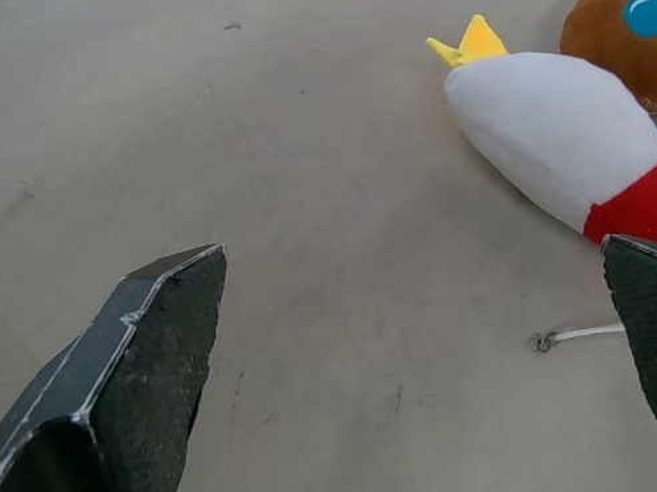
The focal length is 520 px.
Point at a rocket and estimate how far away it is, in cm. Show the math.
Location: (563, 146)
Edges: (520, 191), (624, 87)
Size in pixels = sqrt((624 - 520)^2 + (191 - 87)^2) = 147 px
True size: about 5.3 cm
Depth = focal length * true size / size in pixels = 520 * 5.3 / 147 = 18.7 cm
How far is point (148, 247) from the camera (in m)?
0.193
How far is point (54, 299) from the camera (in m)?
0.180
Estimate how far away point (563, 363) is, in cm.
17.6
